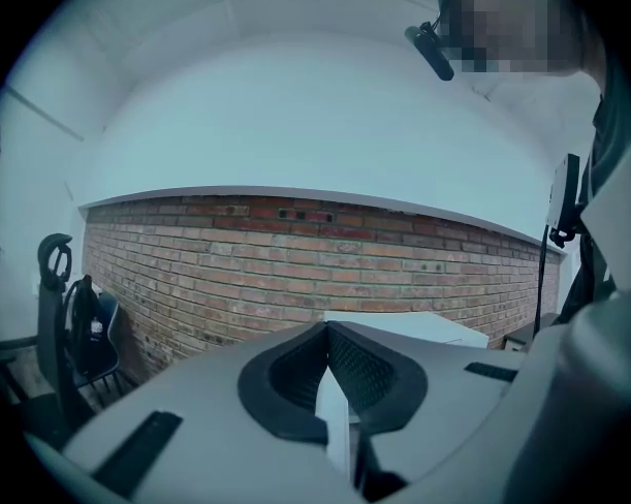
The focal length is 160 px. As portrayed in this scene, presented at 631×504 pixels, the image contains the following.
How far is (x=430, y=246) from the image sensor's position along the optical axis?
2.083 ft

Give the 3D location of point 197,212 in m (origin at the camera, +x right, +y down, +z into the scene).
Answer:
(-0.580, -0.193, 0.657)

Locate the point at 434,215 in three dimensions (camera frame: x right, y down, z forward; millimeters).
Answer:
(534, -165, 588)

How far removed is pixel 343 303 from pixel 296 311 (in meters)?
0.192

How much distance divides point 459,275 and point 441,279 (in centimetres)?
13.1

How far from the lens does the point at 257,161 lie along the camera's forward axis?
1.717 feet

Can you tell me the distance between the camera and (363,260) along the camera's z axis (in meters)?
0.629

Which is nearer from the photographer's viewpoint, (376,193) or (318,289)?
(376,193)

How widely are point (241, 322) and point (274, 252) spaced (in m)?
0.340

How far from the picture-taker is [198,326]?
0.611m

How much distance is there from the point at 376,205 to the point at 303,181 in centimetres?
30.3

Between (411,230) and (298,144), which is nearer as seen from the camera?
(298,144)

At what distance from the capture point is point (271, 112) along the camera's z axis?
0.547 metres

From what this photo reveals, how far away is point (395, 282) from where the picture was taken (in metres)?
0.621

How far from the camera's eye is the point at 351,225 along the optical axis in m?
0.641

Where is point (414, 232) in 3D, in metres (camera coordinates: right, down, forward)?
(0.455, -0.087, 0.639)

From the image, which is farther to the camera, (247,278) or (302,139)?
(247,278)

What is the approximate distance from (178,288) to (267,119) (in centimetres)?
89.7

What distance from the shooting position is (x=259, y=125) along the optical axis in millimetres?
540

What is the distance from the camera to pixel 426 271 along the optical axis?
62.6cm

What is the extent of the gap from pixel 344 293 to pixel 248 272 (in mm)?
409
